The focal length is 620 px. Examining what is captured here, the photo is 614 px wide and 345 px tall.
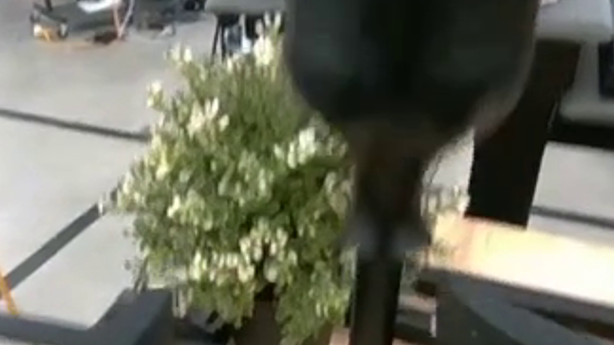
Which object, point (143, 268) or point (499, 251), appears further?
point (499, 251)

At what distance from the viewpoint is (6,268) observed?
1842 mm

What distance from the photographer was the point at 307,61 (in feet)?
0.203

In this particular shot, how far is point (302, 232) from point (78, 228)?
6.321 ft

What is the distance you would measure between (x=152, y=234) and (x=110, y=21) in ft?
13.489

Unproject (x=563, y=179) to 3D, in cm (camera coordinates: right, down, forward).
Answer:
(98.5, 2.9, 248.3)

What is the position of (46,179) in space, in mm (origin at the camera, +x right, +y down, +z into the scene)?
(-1036, 25, 2348)

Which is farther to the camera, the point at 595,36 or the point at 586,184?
the point at 586,184

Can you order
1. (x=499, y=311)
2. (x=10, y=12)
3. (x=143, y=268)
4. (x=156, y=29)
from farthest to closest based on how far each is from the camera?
1. (x=10, y=12)
2. (x=156, y=29)
3. (x=143, y=268)
4. (x=499, y=311)

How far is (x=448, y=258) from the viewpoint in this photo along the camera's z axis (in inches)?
20.11

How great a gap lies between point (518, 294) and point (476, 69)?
0.435 meters

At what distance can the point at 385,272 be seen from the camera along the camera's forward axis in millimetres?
73

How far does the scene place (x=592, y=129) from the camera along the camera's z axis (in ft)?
2.198

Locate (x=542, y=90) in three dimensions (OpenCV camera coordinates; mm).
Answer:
(248, -87, 682)

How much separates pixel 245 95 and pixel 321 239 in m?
0.081

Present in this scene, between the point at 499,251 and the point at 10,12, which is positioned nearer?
the point at 499,251

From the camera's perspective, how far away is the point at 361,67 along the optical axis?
59mm

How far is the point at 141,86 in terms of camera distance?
3.220m

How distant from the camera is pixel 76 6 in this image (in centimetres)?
413.1

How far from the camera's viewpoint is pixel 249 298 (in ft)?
0.935

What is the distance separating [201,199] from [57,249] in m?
1.833

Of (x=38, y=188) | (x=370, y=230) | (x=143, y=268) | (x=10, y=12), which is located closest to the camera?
(x=370, y=230)

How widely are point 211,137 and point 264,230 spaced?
0.054 meters
